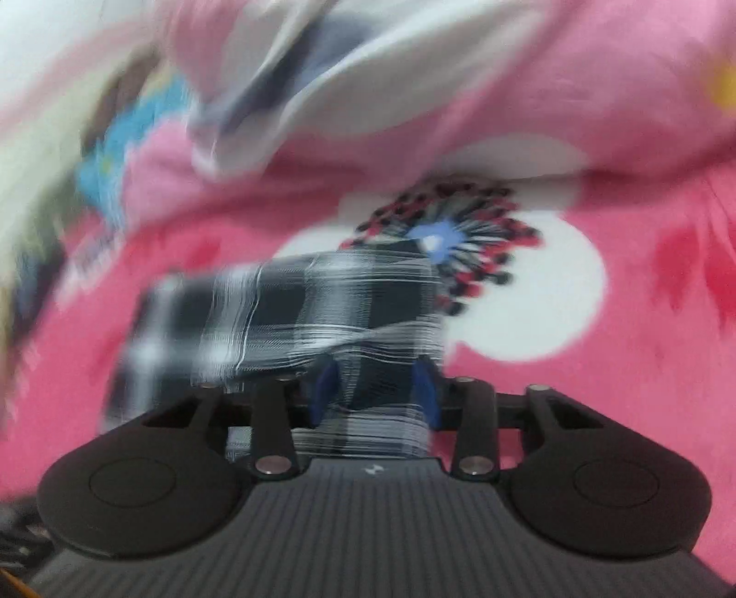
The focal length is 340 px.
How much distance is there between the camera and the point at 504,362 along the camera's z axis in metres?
0.17

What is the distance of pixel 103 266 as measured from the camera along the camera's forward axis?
0.44m

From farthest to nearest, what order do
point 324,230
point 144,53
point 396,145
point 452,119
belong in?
1. point 144,53
2. point 324,230
3. point 396,145
4. point 452,119

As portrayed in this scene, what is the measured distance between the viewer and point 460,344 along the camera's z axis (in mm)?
186

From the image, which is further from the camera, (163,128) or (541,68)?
(163,128)

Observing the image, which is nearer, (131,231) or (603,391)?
(603,391)

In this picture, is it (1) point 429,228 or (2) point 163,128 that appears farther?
(2) point 163,128

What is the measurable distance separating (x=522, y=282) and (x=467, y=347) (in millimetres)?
56

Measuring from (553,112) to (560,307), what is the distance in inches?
4.90

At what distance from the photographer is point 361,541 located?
0.04 m

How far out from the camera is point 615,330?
0.16 meters

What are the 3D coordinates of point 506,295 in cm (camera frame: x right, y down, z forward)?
(8.1, 0.7, 19.7)

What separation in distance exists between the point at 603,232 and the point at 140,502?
0.881 feet

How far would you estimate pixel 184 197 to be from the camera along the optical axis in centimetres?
38.5

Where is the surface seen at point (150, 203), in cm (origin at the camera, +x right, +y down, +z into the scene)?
(-32.3, -11.8, 42.0)

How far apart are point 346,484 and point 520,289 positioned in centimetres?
17.5

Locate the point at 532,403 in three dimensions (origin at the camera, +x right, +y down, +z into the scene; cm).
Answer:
(4.1, 3.0, 7.8)

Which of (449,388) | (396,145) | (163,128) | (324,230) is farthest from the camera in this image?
(163,128)

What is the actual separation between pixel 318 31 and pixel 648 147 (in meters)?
0.26

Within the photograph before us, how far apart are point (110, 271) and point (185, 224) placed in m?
0.16

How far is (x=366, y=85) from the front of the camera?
0.20 meters

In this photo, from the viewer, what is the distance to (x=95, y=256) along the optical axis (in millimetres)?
485

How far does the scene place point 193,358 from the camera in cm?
20.0
